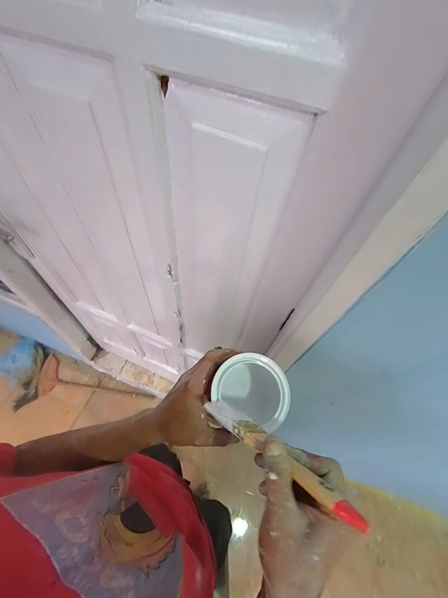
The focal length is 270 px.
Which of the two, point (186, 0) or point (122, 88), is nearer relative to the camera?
point (186, 0)

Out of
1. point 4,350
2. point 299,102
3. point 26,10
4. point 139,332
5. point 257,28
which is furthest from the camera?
point 4,350

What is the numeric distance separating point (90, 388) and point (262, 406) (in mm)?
1378

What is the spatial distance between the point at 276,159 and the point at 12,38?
34.5 centimetres

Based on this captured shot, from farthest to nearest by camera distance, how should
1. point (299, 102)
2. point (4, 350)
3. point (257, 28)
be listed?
point (4, 350), point (299, 102), point (257, 28)

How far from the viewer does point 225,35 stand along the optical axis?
0.835ft

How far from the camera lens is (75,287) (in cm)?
96.1

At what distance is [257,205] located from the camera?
38.2 centimetres

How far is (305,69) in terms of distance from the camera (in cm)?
25.4

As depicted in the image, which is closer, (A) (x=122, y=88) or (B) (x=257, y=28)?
(B) (x=257, y=28)

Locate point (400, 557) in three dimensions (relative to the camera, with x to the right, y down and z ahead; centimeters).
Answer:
(80.2, 119.1, 115.7)

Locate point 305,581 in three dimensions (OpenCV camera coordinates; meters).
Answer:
(0.065, 0.227, 0.197)

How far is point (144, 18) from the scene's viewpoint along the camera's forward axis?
0.883 feet

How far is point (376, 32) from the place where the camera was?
0.23 m

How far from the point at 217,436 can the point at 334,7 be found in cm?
41.8

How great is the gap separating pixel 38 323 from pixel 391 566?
87.65 inches

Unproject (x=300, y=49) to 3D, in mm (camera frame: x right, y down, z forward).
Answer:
(60, -198, 245)

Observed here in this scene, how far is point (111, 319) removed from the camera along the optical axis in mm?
1037

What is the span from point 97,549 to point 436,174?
424 mm

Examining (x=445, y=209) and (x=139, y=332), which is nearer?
(x=445, y=209)

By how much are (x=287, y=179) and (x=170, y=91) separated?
159 millimetres

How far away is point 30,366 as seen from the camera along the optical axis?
1.49 metres

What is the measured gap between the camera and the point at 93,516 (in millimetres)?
255
